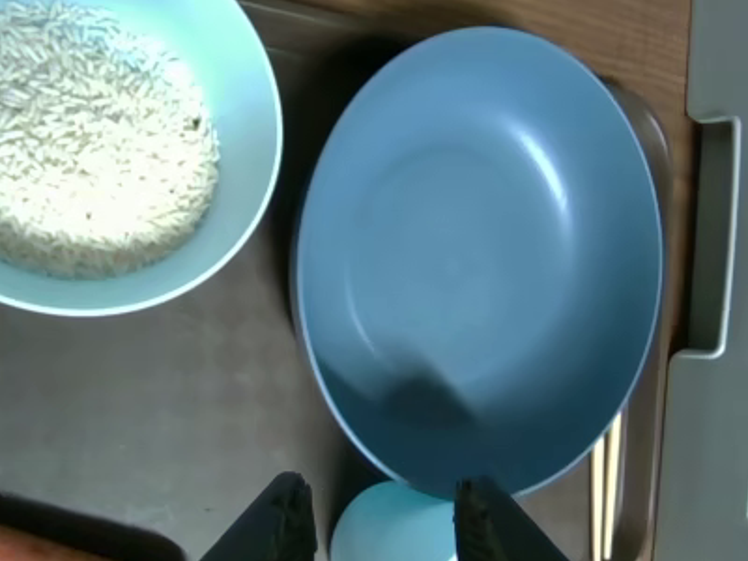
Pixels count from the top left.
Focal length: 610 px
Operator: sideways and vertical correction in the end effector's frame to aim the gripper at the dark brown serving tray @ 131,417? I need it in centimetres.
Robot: 9.4 cm left, 7.4 cm down
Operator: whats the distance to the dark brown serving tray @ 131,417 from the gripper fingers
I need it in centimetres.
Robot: 16.6 cm
